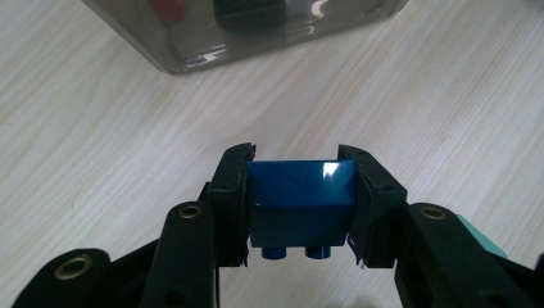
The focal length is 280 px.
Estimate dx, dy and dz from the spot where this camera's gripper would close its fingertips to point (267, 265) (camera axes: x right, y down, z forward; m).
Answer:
(-0.012, 0.061, 0.058)

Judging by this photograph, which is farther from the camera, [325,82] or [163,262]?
[325,82]

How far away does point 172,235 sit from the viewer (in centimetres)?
6.3

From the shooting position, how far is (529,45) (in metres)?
0.196

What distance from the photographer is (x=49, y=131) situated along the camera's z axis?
0.203 meters

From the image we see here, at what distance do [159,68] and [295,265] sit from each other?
0.165 m

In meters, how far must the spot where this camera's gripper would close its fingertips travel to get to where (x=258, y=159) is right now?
0.077

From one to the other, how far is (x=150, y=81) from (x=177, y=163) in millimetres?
68

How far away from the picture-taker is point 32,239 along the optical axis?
185 millimetres

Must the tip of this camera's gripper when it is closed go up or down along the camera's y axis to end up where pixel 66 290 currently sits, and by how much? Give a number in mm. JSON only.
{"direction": "down", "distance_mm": 17}

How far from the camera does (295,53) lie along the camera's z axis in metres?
0.206

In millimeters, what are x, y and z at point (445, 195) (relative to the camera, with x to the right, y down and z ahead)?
(110, 26, 174)

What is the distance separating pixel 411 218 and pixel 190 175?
0.490 ft

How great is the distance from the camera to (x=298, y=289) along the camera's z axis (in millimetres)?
167

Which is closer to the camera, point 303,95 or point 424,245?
point 424,245

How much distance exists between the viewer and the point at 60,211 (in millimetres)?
188

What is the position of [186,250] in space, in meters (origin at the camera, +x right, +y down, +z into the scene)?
(-0.018, 0.020, 0.059)

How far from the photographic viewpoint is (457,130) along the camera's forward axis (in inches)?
7.25

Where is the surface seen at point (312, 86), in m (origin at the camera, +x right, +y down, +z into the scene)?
(0.029, -0.048, 0.199)

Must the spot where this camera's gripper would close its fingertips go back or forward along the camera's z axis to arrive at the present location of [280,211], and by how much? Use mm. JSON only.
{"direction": "back", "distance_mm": 27}

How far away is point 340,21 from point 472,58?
9.9 centimetres

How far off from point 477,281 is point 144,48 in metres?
0.182

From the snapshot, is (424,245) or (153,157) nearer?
(424,245)

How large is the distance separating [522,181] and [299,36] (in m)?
0.172

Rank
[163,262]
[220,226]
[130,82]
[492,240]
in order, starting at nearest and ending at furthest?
[163,262]
[220,226]
[492,240]
[130,82]

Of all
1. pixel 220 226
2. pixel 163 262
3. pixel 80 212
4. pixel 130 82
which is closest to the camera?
pixel 163 262

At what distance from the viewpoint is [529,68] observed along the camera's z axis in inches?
7.55
